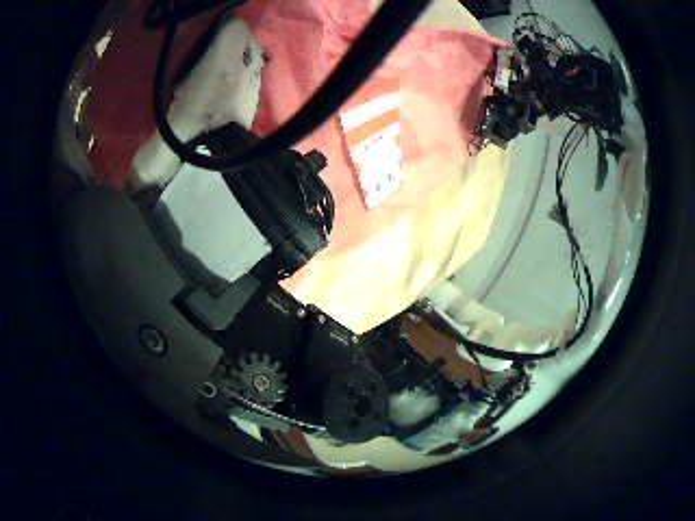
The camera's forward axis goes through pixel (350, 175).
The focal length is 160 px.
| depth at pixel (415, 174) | 0.217 metres |
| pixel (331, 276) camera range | 0.200 metres |
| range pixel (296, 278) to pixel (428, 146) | 0.246 metres |
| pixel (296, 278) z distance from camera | 0.176 metres |
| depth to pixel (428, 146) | 0.213 metres |
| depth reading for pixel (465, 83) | 0.225 metres |
